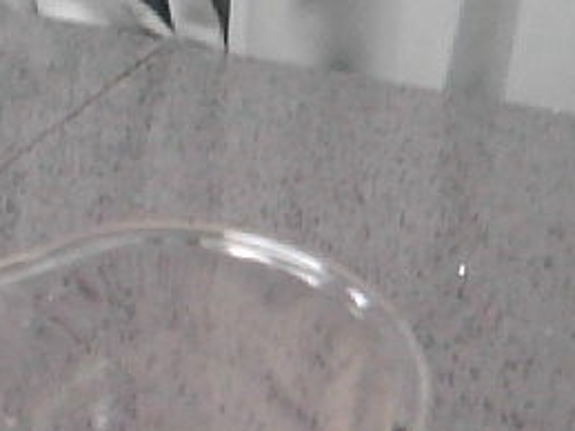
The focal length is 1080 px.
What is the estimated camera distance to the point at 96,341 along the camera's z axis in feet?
0.420

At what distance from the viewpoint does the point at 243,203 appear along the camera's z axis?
39.5 centimetres

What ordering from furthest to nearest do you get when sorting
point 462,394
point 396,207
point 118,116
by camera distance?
point 118,116, point 396,207, point 462,394

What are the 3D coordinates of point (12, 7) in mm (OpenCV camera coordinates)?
(-144, -109, 558)

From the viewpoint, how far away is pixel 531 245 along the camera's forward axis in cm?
38.1

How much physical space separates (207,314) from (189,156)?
0.299 m

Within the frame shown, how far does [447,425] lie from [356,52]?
25.8cm

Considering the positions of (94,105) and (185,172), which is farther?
(94,105)

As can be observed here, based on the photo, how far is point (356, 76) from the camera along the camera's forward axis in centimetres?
50.5

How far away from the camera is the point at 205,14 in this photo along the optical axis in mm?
521

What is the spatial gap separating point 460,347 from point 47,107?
21.7 centimetres

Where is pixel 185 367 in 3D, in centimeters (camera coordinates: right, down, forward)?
(-1.3, 1.9, 13.2)

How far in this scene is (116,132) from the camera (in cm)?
44.0

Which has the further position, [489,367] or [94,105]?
[94,105]

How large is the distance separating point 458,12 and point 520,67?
3.8cm

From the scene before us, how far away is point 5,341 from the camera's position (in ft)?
0.393

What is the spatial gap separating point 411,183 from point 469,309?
0.083m

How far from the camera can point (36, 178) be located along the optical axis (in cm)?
40.2

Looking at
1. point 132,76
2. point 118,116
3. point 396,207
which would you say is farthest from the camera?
point 132,76

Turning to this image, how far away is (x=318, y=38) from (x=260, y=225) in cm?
15.9

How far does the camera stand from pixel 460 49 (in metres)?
0.506

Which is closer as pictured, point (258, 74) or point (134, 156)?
point (134, 156)

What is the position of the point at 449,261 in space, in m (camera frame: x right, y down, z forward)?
(0.054, 0.015, 0.369)
